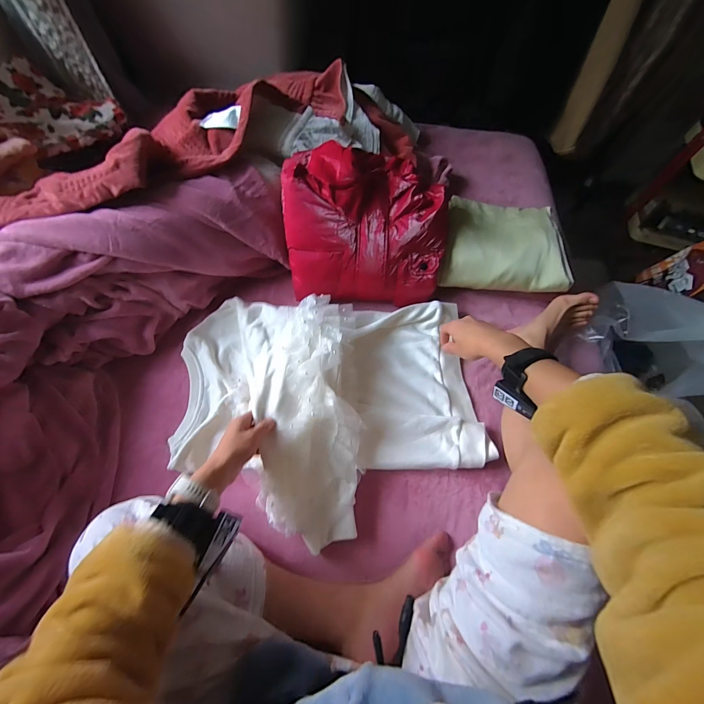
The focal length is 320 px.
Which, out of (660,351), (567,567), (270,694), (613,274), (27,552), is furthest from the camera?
(613,274)

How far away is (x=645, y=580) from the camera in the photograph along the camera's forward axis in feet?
0.704

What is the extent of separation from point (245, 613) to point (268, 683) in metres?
0.077

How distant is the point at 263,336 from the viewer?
0.643m

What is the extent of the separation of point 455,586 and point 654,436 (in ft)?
0.979

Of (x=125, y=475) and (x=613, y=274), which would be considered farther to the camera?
(x=613, y=274)

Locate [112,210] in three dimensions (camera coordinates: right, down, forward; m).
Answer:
(-0.425, -0.251, 0.570)

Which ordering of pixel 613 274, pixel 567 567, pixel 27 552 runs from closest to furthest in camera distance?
pixel 567 567 < pixel 27 552 < pixel 613 274

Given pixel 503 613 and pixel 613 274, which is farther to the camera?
pixel 613 274

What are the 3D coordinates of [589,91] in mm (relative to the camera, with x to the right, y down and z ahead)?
(742, -814, 1001)

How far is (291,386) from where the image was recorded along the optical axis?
1.805 ft

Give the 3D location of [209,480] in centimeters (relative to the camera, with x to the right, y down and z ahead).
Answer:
(-18.2, 16.4, 40.9)

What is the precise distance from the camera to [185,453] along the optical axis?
0.551 meters

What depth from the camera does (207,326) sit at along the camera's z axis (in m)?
0.684

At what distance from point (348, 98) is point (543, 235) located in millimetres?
571

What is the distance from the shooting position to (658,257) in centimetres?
140.9

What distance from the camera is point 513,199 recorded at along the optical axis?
89.4 cm

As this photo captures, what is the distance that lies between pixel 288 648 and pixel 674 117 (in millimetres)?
2072

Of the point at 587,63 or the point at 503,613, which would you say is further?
the point at 587,63

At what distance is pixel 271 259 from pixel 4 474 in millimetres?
569

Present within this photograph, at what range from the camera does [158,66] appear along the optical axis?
103.1cm

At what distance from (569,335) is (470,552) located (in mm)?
527

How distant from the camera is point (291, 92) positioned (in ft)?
2.530
